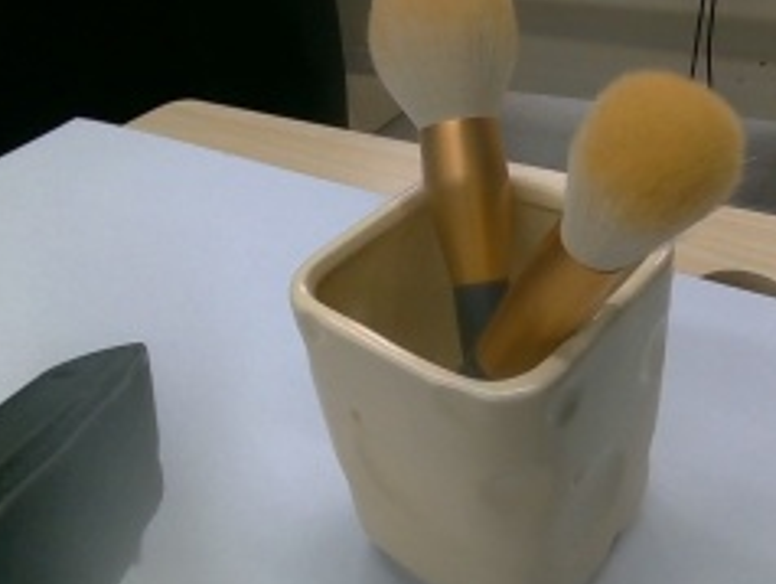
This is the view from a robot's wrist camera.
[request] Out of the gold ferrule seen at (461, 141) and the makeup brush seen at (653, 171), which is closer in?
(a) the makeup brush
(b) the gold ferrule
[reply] (a)
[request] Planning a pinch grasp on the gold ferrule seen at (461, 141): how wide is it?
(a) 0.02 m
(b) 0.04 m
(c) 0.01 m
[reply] (a)
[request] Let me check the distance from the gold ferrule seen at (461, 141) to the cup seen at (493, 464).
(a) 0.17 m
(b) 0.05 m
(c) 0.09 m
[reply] (c)
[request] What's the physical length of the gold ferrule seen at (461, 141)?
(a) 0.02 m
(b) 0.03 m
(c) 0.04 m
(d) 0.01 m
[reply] (c)
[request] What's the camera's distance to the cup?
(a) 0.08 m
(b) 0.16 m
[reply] (b)
